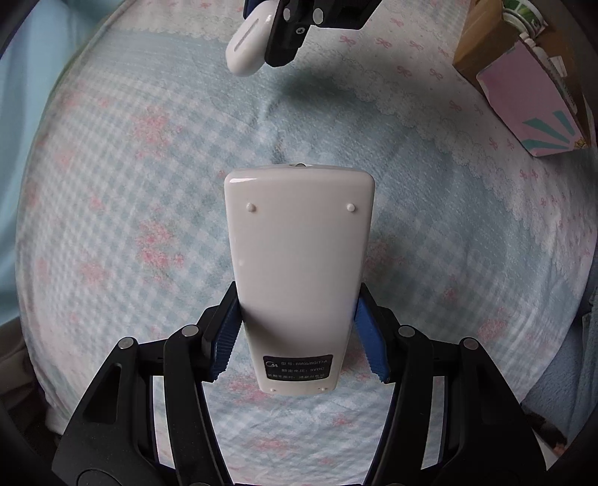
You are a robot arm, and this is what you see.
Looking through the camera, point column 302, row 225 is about 83 mm away.
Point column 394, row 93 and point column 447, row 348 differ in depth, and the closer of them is point column 447, row 348.
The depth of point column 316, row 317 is 100 mm.
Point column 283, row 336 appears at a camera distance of 105 mm.
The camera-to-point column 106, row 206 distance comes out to 166 mm.
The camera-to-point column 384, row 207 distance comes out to 169 mm.
